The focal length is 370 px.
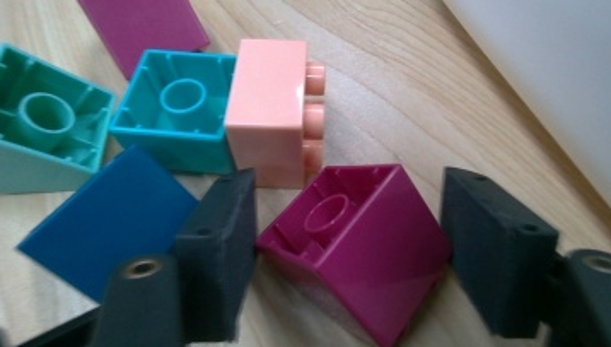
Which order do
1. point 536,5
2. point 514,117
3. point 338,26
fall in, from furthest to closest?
point 338,26 > point 514,117 > point 536,5

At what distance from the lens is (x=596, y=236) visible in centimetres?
10.6

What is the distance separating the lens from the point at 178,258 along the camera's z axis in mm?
66

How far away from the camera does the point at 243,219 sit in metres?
0.08

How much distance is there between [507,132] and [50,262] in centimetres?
13.6

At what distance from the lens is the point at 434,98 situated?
13.4 centimetres

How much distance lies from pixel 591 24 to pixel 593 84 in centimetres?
1.5

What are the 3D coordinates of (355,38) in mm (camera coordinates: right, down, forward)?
(21, -55, 150)

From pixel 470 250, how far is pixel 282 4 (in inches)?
5.17

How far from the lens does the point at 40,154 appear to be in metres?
0.10

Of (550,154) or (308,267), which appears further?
(550,154)

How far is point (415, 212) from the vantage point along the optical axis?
77 mm

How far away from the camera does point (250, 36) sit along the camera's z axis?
0.15m

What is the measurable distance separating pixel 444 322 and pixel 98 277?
84 mm

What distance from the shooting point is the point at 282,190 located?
0.380ft

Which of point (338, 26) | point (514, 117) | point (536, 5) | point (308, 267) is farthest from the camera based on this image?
point (338, 26)

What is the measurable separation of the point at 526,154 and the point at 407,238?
0.217ft

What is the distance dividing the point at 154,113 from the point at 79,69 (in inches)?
2.22

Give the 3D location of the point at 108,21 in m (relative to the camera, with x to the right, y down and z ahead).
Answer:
(-0.063, -0.049, 0.120)

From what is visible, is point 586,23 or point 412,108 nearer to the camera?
point 586,23

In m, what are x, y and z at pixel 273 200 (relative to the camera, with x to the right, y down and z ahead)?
(-0.010, 0.008, 0.114)

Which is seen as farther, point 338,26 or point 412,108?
point 338,26

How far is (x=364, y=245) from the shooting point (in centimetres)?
7.7
